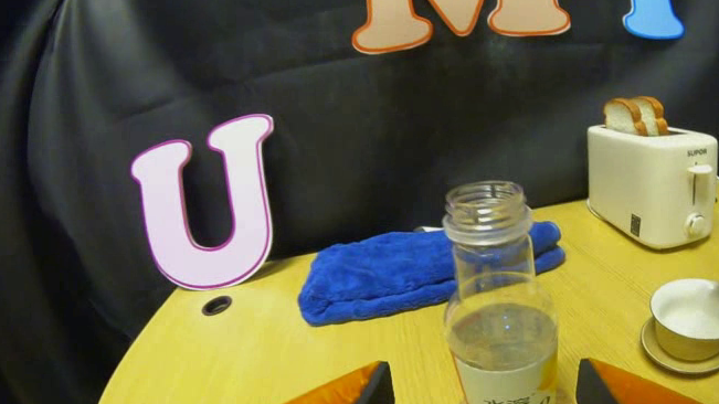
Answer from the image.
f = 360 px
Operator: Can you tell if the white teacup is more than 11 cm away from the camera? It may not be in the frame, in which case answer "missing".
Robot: yes
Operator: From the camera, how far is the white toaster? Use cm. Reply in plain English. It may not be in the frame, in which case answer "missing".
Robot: The camera sees the white toaster at a depth of 29.0 cm.
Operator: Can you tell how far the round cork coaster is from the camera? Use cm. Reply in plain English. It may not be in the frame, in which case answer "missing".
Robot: missing
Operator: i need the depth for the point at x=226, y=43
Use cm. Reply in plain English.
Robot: Seen from the camera, the point at x=226, y=43 lies at a depth of 48.0 cm.
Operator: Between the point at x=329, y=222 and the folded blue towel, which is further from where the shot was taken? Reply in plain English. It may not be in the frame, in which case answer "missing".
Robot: Checking the folded blue towel against the point at x=329, y=222, the farther from the camera turns out to be the point at x=329, y=222.
